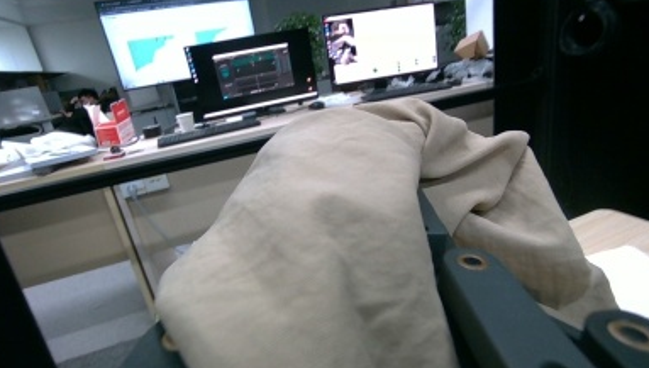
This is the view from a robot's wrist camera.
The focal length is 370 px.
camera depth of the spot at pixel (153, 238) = 143 cm.
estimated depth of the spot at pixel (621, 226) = 64 cm.
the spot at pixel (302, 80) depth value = 180 cm.
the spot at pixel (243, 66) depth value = 172 cm.
